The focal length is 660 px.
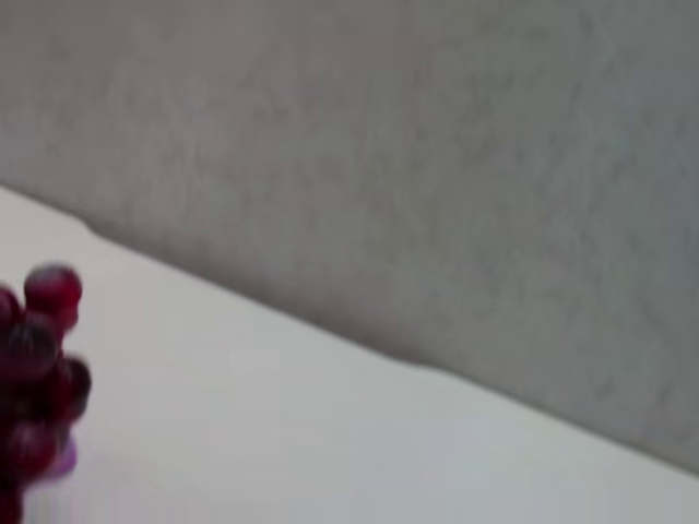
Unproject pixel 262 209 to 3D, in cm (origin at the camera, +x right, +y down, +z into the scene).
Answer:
(-8.7, -5.1, 61.4)

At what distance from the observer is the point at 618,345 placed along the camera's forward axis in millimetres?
529

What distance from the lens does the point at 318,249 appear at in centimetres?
60.2

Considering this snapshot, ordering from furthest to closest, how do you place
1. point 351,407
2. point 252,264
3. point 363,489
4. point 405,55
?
point 252,264 → point 405,55 → point 351,407 → point 363,489

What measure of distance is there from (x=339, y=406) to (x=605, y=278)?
23.3cm

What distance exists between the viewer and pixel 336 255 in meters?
0.597

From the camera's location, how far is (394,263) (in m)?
0.579

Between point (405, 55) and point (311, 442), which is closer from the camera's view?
point (311, 442)

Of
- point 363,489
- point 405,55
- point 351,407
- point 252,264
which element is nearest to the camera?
point 363,489

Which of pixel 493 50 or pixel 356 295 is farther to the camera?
pixel 356 295

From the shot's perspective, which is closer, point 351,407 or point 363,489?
point 363,489

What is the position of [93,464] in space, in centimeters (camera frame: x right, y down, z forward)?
(-12.9, 9.9, 32.8)

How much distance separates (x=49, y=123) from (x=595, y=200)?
1.765 ft

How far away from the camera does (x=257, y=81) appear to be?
23.29 inches

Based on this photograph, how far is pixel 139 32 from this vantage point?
0.627 m

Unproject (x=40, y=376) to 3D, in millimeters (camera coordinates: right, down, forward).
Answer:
(-101, 36, 214)

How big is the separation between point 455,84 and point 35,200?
46.5 centimetres

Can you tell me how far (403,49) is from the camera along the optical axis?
540mm

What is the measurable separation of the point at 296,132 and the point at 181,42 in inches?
5.55

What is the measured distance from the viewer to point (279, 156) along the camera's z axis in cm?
59.8

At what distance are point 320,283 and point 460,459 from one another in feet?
0.741

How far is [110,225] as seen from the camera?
682 millimetres

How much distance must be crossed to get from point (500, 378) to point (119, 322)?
313 millimetres
